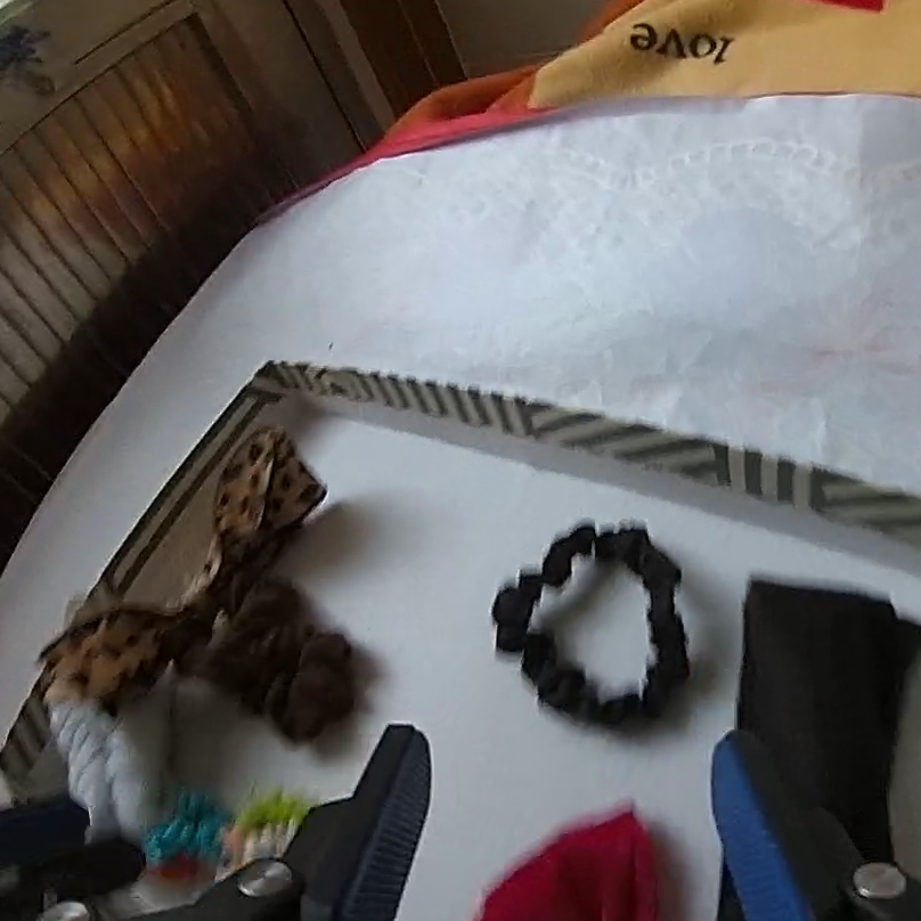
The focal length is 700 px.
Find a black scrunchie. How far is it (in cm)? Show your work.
Position in the image: (567, 689)
Endpoints: (536, 689), (678, 567)
Span in pixels = sqrt((678 - 536)**2 + (689 - 567)**2) = 187 px
True span ~ 5.4 cm
Distance = focal length * true span / span in pixels = 700 * 5.4 / 187 = 20.2 cm
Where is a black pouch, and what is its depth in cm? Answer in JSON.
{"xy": [825, 658], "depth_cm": 15.8}
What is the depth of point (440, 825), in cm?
19.6
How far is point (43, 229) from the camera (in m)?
0.38
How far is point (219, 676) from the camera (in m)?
0.21
